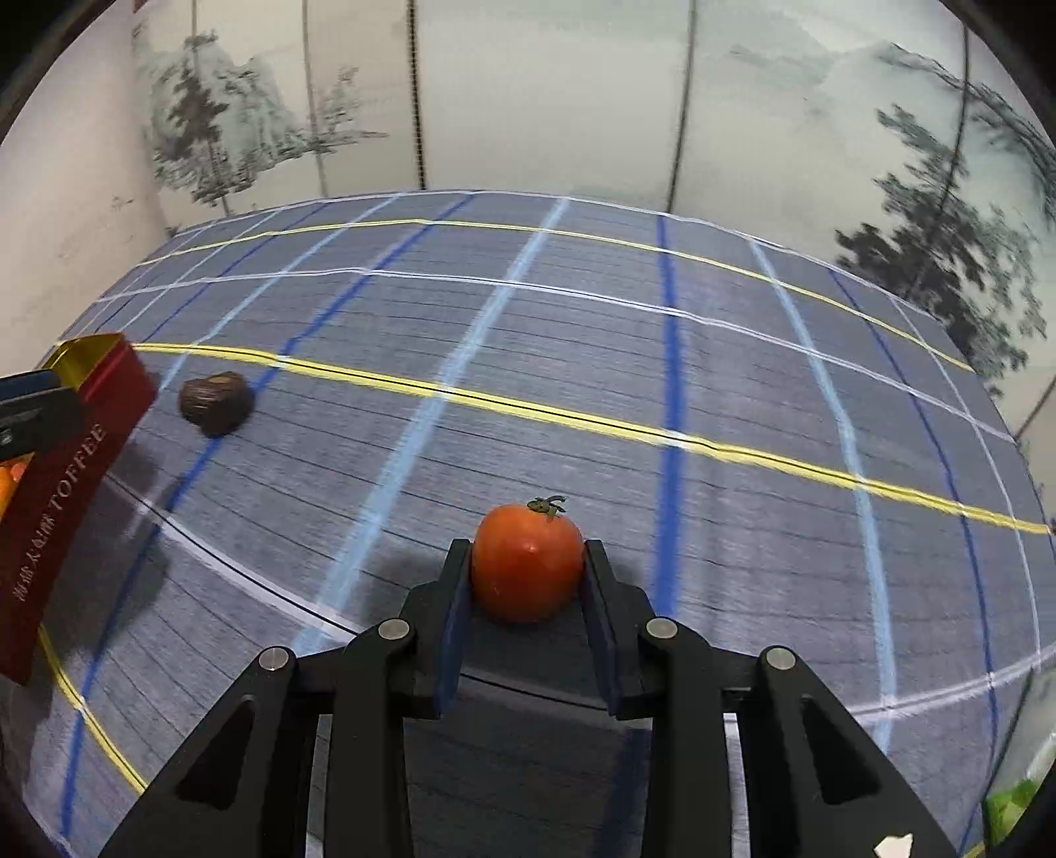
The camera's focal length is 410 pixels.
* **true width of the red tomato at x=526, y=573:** 3.0 centimeters
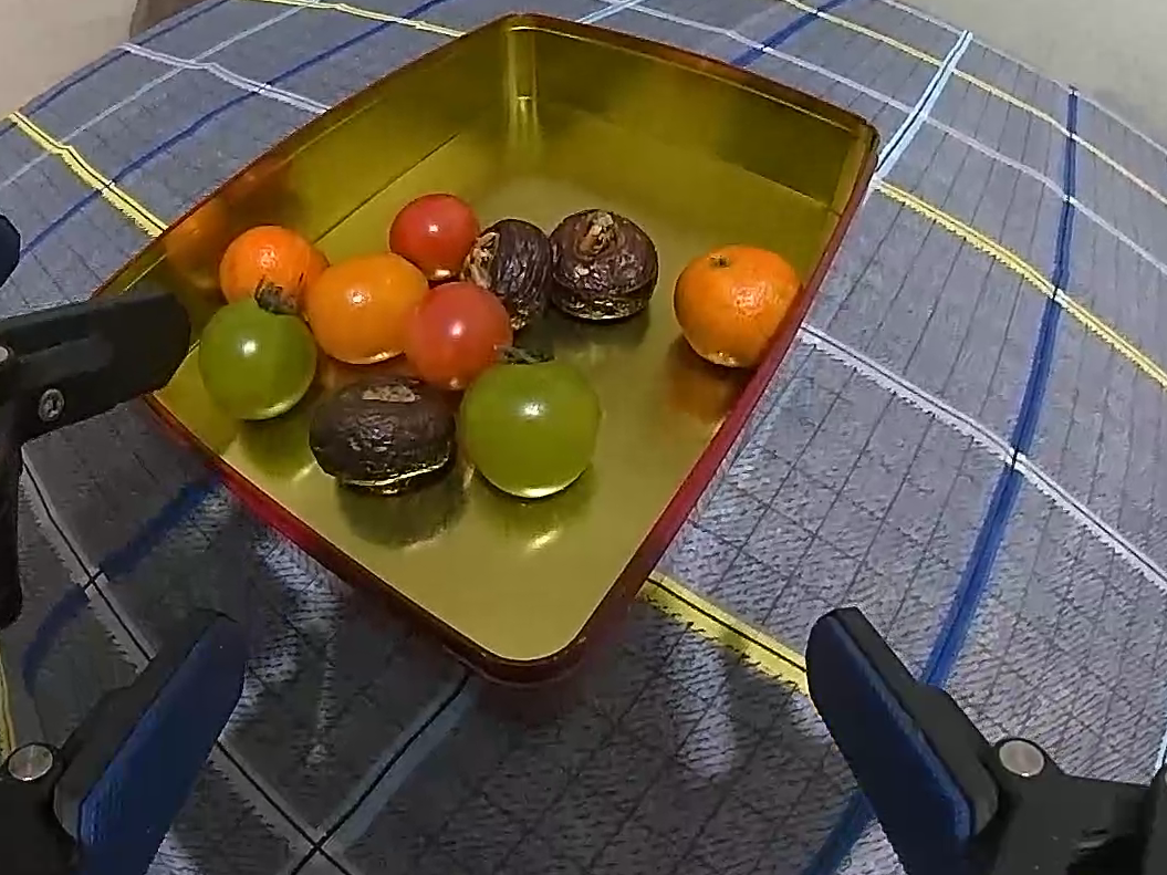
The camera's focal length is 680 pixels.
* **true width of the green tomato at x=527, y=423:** 3.6 centimeters
